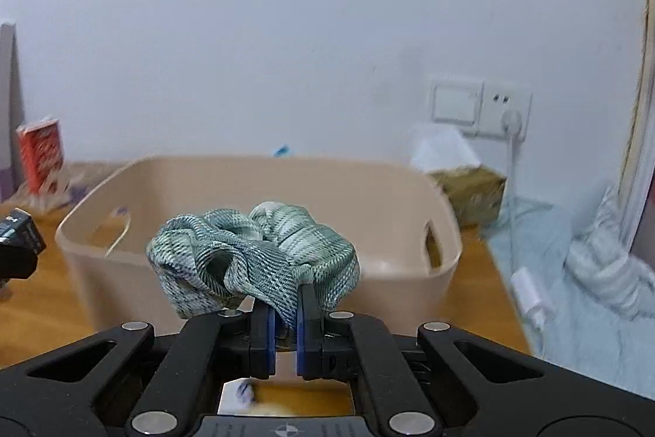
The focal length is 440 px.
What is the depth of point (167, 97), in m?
0.73
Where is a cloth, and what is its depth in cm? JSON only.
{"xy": [219, 257], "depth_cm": 13.2}
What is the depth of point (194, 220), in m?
0.14
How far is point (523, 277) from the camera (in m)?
0.48
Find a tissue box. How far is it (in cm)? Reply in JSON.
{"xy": [472, 191], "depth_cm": 52.2}
